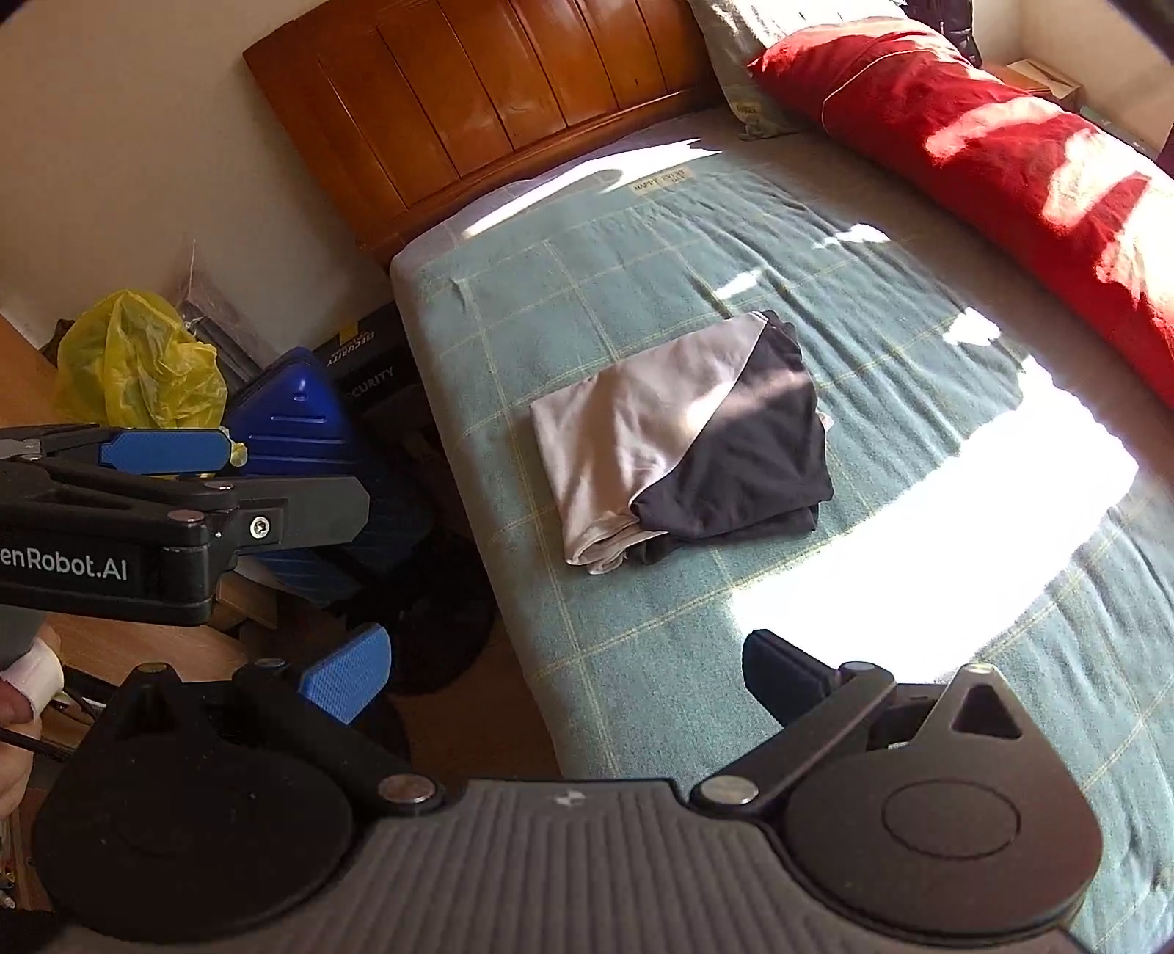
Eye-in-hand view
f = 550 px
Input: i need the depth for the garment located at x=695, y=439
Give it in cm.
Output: 50.5
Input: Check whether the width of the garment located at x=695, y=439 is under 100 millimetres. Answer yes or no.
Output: no
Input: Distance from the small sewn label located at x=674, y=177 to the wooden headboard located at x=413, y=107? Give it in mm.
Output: 529
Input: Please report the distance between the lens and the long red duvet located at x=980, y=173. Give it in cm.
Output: 49.7
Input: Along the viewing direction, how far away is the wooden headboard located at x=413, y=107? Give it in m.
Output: 0.838
